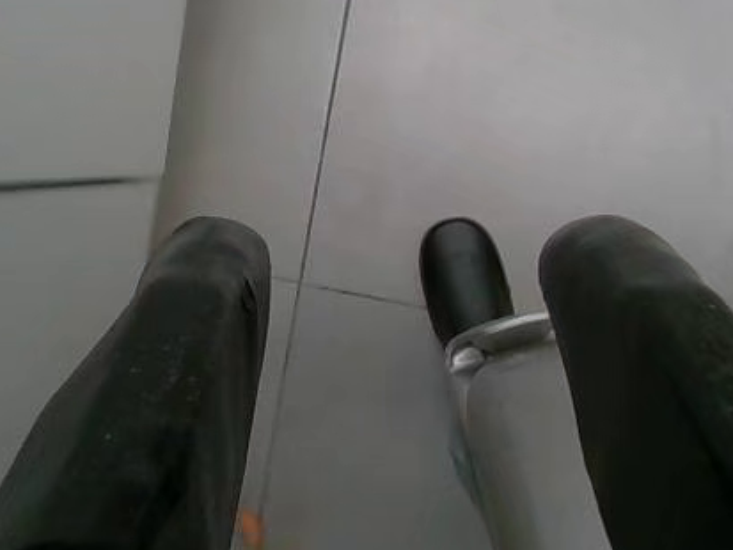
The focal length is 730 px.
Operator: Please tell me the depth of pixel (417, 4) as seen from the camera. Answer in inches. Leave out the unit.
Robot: 23.4
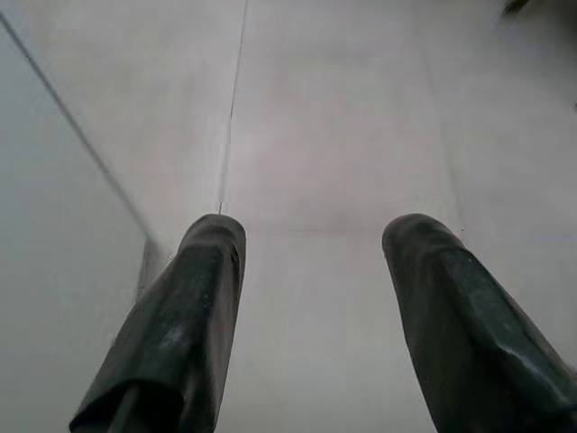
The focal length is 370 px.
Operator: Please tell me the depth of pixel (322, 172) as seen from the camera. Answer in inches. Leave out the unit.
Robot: 34.6
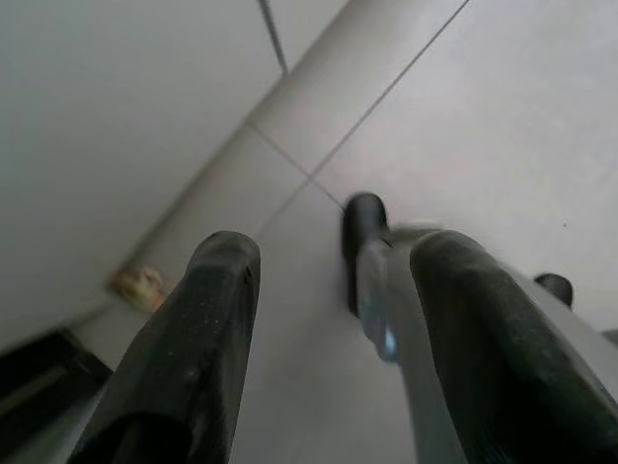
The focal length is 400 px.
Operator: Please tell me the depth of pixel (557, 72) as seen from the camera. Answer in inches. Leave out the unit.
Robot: 22.7
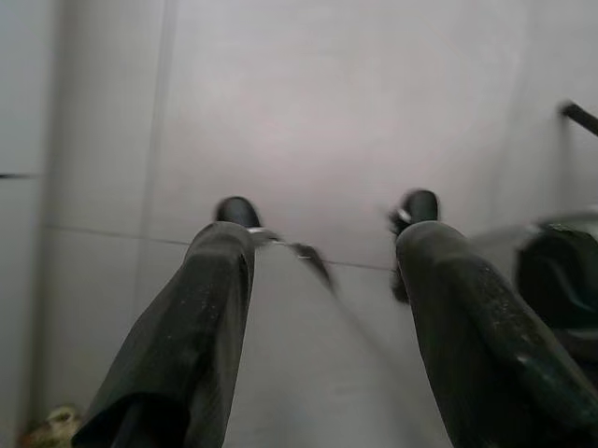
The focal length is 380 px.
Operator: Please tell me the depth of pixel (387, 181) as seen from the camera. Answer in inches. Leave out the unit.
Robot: 24.4
